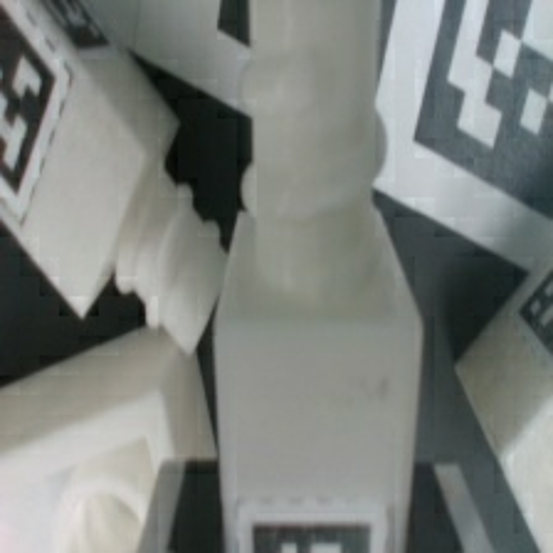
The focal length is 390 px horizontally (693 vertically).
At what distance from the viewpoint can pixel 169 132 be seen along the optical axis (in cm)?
10.8

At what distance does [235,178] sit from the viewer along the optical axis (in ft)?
0.397

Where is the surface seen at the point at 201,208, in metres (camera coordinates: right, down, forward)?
(-0.025, -0.011, 0.123)

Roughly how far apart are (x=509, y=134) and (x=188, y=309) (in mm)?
98

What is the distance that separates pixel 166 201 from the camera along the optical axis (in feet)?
0.335

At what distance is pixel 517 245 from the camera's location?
12.4 cm

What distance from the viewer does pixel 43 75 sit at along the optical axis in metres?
0.091

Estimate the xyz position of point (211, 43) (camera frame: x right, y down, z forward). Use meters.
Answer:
(-0.020, -0.037, 0.113)

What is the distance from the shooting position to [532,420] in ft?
0.338

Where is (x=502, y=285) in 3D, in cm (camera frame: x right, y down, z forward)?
(7.2, 0.2, 12.7)

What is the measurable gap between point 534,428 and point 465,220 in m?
0.039

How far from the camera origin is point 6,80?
3.60 inches

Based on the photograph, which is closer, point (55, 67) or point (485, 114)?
point (55, 67)

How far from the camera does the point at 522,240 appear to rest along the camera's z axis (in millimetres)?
124

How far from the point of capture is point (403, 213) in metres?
0.123

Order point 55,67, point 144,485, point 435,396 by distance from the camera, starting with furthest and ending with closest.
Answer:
1. point 435,396
2. point 144,485
3. point 55,67

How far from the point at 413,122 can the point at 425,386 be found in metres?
0.051

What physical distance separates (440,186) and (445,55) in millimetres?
22

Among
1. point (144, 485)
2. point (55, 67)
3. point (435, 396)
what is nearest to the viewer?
point (55, 67)

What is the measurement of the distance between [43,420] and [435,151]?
12.3 centimetres

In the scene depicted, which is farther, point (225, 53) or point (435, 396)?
point (435, 396)

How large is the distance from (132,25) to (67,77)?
0.088 feet
